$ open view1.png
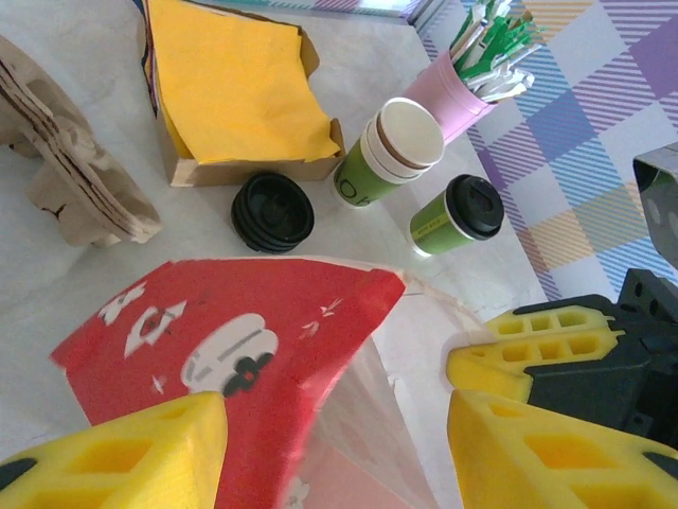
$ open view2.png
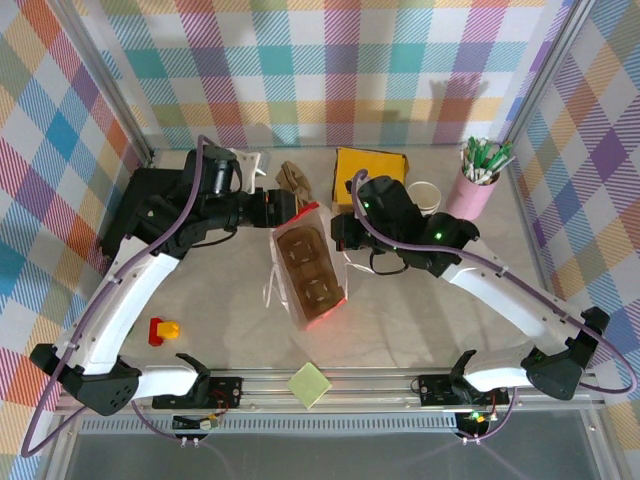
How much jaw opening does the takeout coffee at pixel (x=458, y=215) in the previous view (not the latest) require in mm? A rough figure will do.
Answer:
75 millimetres
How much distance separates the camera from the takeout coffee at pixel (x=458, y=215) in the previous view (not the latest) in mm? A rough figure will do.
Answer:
506 millimetres
